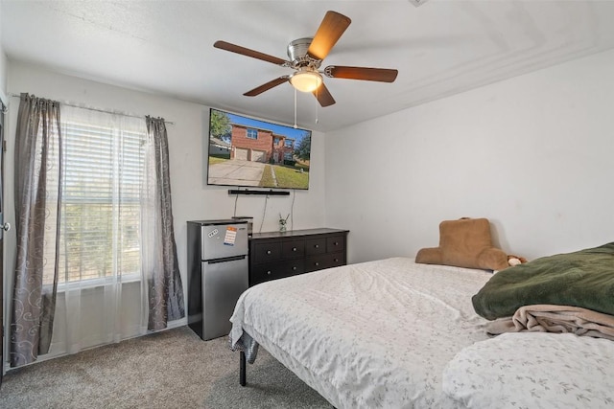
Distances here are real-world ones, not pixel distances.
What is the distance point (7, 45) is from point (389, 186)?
369 cm

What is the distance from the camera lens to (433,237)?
3.16 m

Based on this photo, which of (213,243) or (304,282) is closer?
(304,282)

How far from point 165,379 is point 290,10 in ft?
8.77

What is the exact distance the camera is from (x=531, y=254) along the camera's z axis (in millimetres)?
2496

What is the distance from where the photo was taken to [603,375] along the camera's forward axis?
0.75 metres

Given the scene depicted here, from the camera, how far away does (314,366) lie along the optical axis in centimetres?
136

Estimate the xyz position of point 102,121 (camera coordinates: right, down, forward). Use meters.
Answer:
(-1.91, -0.78, 2.64)

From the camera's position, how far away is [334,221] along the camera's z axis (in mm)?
4391

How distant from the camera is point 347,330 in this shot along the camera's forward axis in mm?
1331

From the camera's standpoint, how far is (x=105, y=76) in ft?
8.30

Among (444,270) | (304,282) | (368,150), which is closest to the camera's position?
(304,282)

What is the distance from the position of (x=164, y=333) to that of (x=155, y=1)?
2.87 meters

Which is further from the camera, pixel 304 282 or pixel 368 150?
pixel 368 150

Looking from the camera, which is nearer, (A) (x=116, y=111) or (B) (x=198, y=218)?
(A) (x=116, y=111)

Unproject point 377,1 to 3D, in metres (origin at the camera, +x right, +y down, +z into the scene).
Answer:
(0.40, -1.15, 1.61)

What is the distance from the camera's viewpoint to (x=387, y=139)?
3.63 metres

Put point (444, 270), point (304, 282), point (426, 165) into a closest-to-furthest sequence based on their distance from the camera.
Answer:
point (304, 282) < point (444, 270) < point (426, 165)

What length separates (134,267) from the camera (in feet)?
9.18

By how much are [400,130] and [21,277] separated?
389 cm

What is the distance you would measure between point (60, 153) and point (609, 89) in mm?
4376

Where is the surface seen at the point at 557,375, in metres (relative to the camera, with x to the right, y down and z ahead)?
(0.69, 0.47, 0.78)

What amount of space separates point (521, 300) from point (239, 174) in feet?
9.72
